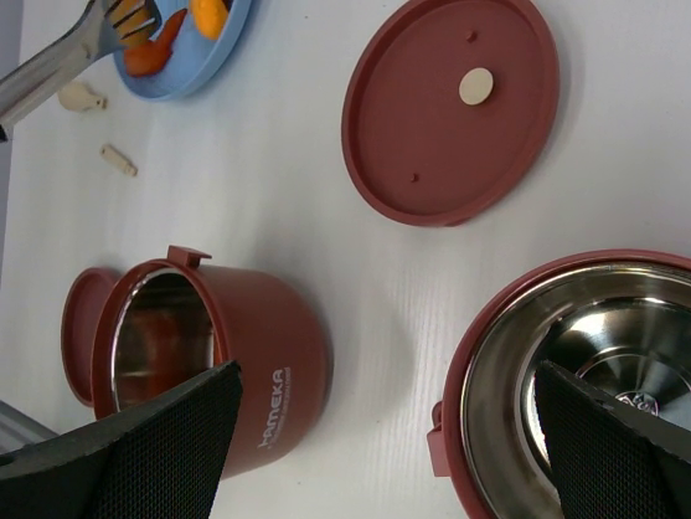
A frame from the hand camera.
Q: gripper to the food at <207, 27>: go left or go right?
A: Left
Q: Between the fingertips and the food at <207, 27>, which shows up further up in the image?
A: The food at <207, 27>
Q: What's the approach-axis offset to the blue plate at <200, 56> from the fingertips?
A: 36.0 centimetres
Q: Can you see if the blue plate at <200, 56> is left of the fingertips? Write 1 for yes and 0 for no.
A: 1
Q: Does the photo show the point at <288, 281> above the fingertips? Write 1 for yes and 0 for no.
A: 1
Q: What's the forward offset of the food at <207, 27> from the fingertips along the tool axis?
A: 35.2 centimetres
